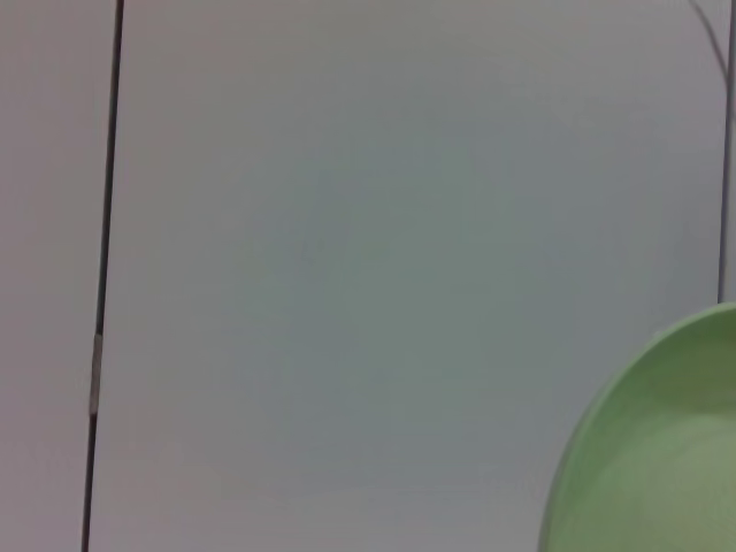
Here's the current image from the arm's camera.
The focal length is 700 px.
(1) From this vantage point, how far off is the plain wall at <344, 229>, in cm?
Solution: 42.7 centimetres, roughly.
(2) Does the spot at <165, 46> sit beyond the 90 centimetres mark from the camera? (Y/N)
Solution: N
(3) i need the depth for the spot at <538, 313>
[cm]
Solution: Its depth is about 45.5 centimetres.
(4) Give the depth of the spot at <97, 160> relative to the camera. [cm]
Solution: It's about 39.7 centimetres away.
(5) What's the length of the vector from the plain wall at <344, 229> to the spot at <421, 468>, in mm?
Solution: About 157 millimetres apart.
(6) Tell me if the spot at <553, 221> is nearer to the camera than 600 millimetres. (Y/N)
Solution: Y
